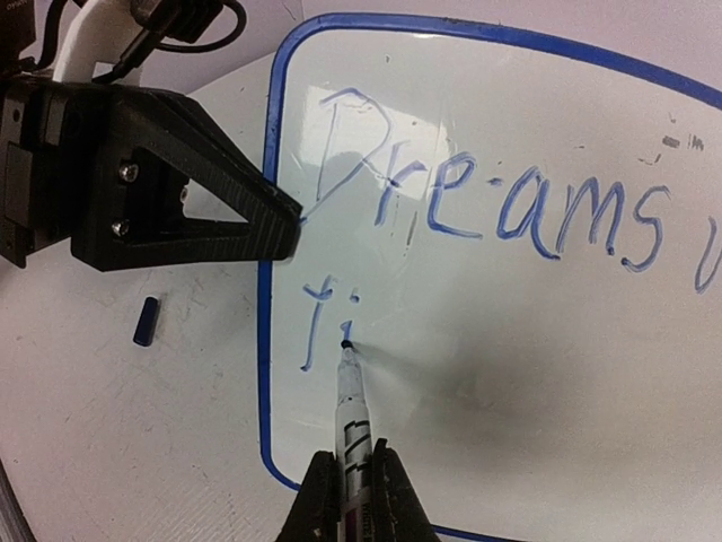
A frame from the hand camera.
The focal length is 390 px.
Find the depth of the surface at (174,188). -> ~14.3 centimeters
Find the depth of the surface at (243,230). -> ~13.7 centimeters
Find the depth of the surface at (355,456). -> ~8.9 centimeters
Find the depth of the surface at (653,148). -> ~9.0 centimeters
Find the depth of the surface at (619,128). -> ~9.2 centimeters
Find the depth of the surface at (426,368). -> ~13.4 centimeters
Checking: how far is the surface at (431,332) from my camera right now? -> ~13.0 centimeters
dist the surface at (619,128) to the surface at (431,332)? -> ~9.1 centimeters
